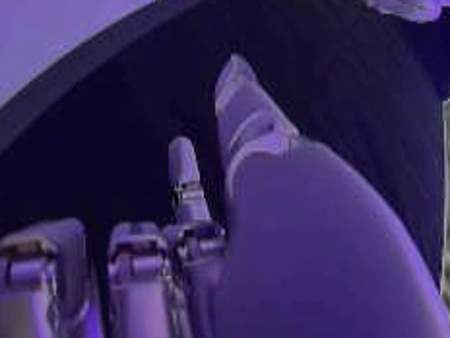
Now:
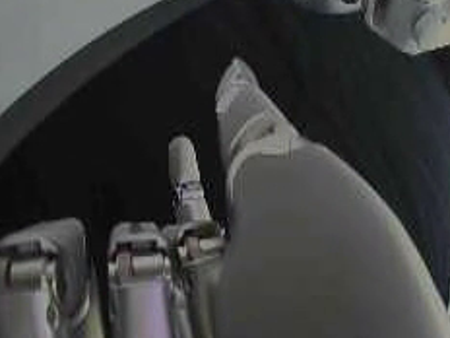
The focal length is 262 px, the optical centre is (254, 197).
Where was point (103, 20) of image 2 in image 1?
[75, 34]
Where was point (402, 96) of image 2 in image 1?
[389, 99]
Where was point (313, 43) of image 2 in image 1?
[298, 49]
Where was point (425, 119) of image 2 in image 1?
[412, 122]
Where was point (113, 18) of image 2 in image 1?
[85, 31]
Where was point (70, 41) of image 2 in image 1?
[43, 56]
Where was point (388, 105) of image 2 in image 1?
[375, 109]
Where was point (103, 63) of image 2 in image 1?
[79, 75]
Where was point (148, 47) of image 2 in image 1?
[125, 58]
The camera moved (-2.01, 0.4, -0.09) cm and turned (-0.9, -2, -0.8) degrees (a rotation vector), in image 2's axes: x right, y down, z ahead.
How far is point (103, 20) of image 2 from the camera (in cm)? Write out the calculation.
Match in image 1: (75, 34)
Lens distortion: too large to triangulate
Depth by eye ≈ 21.0 cm
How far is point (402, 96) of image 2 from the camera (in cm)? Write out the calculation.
Match in image 1: (389, 99)
Lens distortion: too large to triangulate
Depth by eye ≈ 143.6 cm
